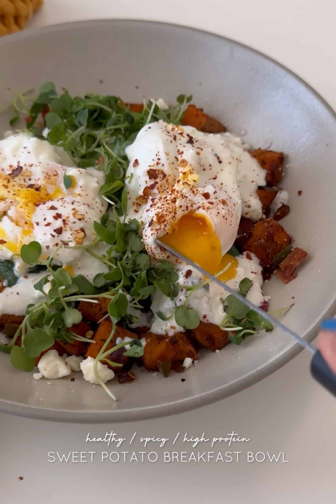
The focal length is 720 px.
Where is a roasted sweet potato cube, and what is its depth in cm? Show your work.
Position in the image: (267, 242)
Edge pixels: (266, 272), (271, 219)
Size in pixels = sqrt((271 - 266)^2 + (272 - 219)^2) = 53 px
Real size ≈ 2.5 cm
Depth = focal length * real size / size in pixels = 720 * 2.5 / 53 = 34.0 cm
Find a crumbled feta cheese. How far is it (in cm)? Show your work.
Position in the image: (100, 368)
Edge pixels: (80, 365), (113, 377)
Size in pixels = sqrt((113 - 80)^2 + (377 - 365)^2) = 35 px
Real size ≈ 1.4 cm
Depth = focal length * real size / size in pixels = 720 * 1.4 / 35 = 28.8 cm
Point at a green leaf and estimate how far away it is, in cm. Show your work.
Position in the image: (37, 342)
Edge pixels: (25, 349), (50, 334)
Size in pixels = sqrt((50 - 25)^2 + (349 - 334)^2) = 29 px
Real size ≈ 1.2 cm
Depth = focal length * real size / size in pixels = 720 * 1.2 / 29 = 29.8 cm
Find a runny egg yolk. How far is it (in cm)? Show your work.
Position in the image: (200, 244)
Edge pixels: (175, 222), (235, 275)
Size in pixels = sqrt((235 - 175)^2 + (275 - 222)^2) = 80 px
Real size ≈ 3.5 cm
Depth = focal length * real size / size in pixels = 720 * 3.5 / 80 = 31.5 cm
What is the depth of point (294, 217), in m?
0.34
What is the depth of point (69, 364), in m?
0.30
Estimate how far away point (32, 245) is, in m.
0.30
